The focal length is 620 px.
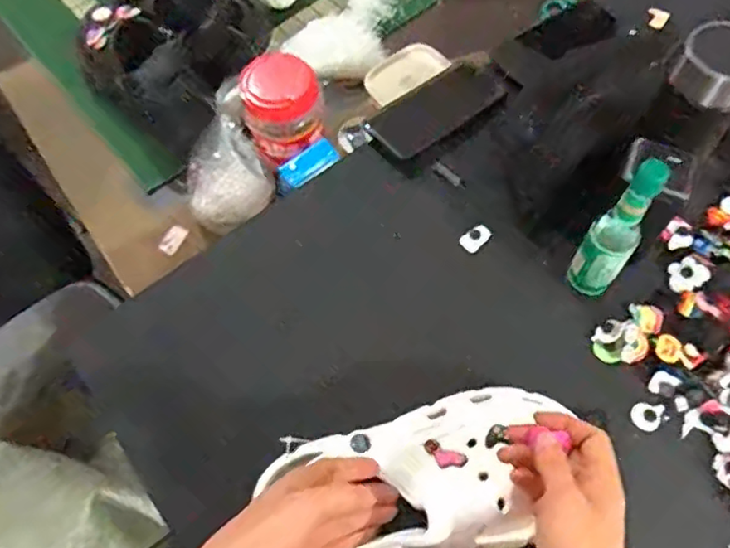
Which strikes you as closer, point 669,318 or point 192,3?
point 669,318

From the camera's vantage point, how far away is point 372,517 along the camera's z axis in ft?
1.478

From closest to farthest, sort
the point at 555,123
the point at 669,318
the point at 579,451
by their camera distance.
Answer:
the point at 579,451, the point at 669,318, the point at 555,123

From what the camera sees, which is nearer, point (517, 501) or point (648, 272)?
point (517, 501)

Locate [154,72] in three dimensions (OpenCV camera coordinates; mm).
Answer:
(-262, -252, 765)

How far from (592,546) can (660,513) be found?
0.638ft

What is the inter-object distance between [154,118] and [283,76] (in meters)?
0.211

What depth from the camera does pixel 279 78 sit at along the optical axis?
70.4 cm

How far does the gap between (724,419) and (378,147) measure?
42.6 cm

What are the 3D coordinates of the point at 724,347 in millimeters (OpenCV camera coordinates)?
(319, 65, 541)

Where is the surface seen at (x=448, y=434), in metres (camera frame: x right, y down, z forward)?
(0.064, 0.123, 0.478)

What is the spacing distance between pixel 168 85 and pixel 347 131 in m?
0.253

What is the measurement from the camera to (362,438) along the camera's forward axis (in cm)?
47.6

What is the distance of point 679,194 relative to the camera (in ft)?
1.591

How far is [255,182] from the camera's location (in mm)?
703

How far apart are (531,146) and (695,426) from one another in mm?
313

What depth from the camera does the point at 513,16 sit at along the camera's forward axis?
912 millimetres

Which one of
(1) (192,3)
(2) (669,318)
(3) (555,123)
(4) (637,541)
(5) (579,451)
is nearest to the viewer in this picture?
(5) (579,451)

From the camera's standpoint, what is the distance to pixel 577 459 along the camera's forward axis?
16.43 inches

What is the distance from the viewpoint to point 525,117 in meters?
0.665

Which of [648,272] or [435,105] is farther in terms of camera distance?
[435,105]

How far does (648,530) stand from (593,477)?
6.18 inches

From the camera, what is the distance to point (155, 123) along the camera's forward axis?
810 mm
